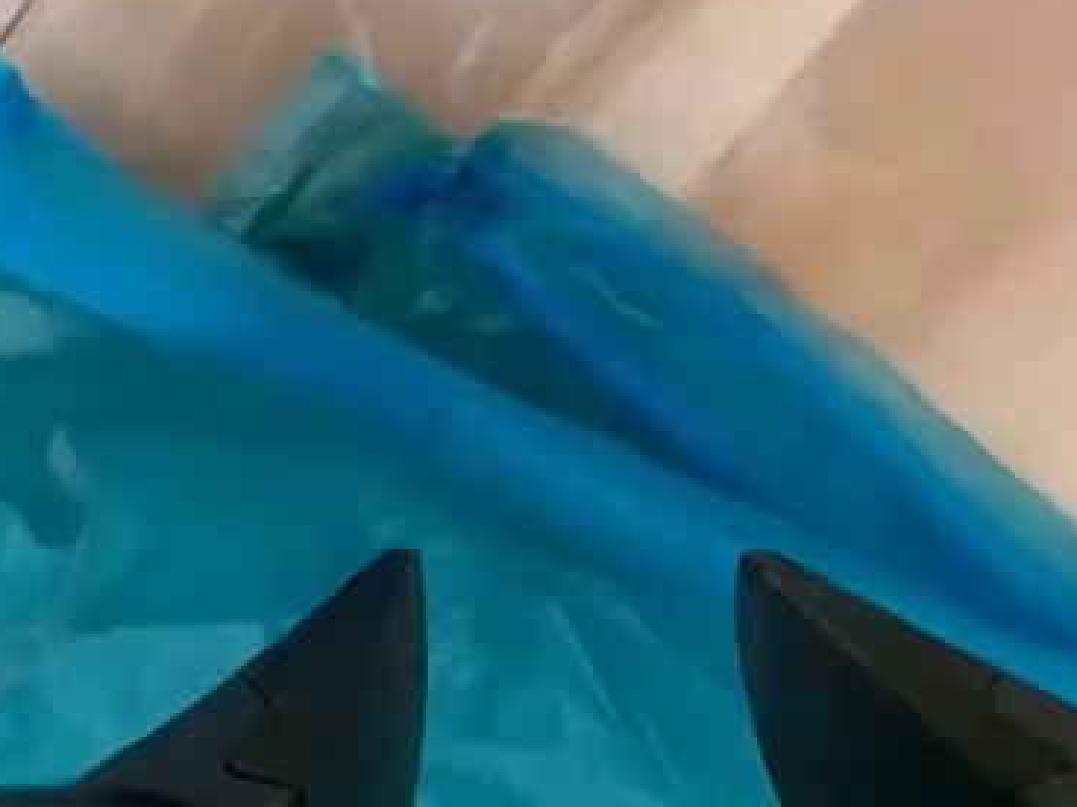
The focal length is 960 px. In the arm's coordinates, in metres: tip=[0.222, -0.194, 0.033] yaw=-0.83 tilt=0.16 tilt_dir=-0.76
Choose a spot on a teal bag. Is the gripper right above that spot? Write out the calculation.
Teal bag: pixel (297, 538)
Where the gripper would land: (537, 480)
Error right in the image ≈ -0.036 m
Error up in the image ≈ -0.008 m
Image right, in the arm's axes = (cos(yaw), sin(yaw)) = (cos(-0.83), sin(-0.83)) = (0.675, -0.738)
Image up, in the arm's axes = (-sin(yaw), cos(yaw)) = (0.738, 0.675)
Move = error right × image right + error up × image up = -0.036 × (0.675, -0.738) + (-0.008) × (0.738, 0.675) = (-0.030, 0.021) m
Goal = tip + move = (0.222, -0.194) + (-0.030, 0.021) = (0.192, -0.173) m
Length of the move = √((-0.030)² + 0.021²) = 0.037 m
Lined up (within 0.02 m)? 0.037 ≥ 0.02, so no
